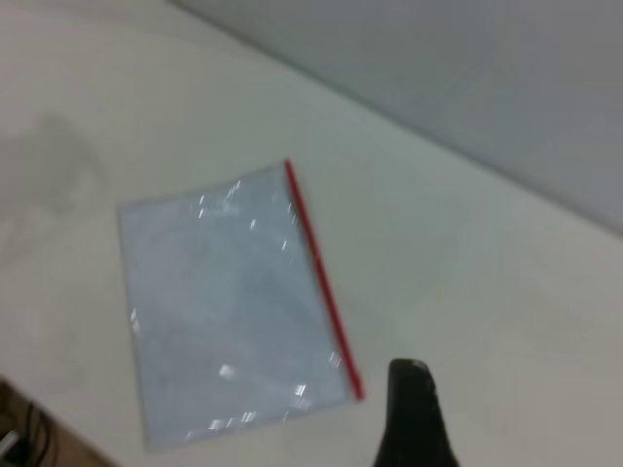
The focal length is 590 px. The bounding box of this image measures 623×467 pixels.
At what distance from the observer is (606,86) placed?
60.2 centimetres

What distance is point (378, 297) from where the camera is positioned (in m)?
0.715

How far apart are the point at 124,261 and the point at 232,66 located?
35.3cm

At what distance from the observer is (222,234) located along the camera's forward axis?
75.2 cm

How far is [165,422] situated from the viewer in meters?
0.637

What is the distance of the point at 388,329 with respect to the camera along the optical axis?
0.695 meters

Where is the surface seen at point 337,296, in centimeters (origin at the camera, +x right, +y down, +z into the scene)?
(3.8, 7.0, 71.5)

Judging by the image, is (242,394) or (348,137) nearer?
(242,394)

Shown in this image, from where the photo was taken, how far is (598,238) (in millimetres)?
767

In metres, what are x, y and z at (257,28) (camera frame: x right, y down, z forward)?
(-0.072, -0.310, 0.876)

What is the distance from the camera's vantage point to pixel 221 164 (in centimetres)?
80.8

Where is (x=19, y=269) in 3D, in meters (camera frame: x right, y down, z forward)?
(-0.346, 0.037, 0.723)

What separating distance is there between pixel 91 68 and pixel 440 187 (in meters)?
0.542

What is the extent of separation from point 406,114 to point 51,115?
0.499 metres

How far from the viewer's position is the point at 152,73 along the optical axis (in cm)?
88.9

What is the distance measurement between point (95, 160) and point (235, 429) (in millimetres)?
411

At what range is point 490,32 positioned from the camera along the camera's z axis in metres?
0.635

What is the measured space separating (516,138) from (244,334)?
0.409 m

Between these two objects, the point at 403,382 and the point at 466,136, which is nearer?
the point at 403,382

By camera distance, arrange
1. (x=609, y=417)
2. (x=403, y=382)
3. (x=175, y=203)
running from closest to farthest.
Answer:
(x=403, y=382), (x=609, y=417), (x=175, y=203)

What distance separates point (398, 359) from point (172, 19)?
64.0cm

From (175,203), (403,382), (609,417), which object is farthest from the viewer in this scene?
(175,203)

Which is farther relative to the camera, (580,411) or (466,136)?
(466,136)
